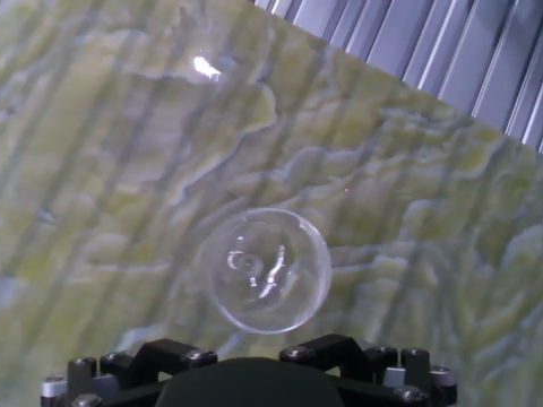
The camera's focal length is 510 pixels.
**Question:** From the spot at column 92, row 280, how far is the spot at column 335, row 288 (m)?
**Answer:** Best guess: 0.212 m.

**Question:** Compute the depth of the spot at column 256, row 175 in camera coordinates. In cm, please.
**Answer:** Depth: 46.1 cm.

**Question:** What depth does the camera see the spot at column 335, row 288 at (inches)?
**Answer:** Its depth is about 18.3 in.

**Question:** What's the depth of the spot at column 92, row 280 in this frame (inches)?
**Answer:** Approximately 16.8 in.

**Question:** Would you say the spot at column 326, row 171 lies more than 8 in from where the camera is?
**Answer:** yes

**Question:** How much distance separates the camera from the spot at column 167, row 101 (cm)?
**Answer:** I'd estimate 45.2 cm.

